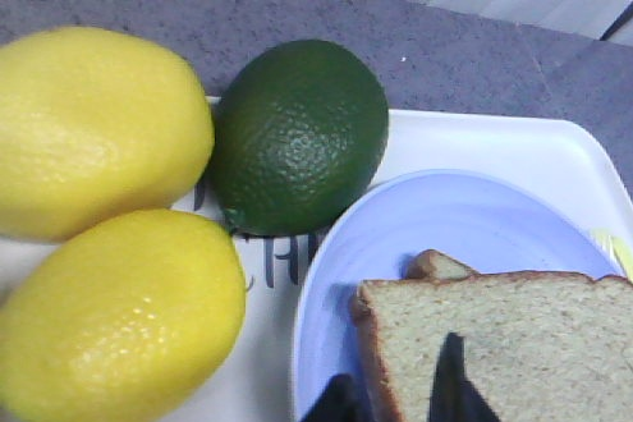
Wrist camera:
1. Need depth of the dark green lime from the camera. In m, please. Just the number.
0.226
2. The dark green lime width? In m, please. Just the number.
0.067
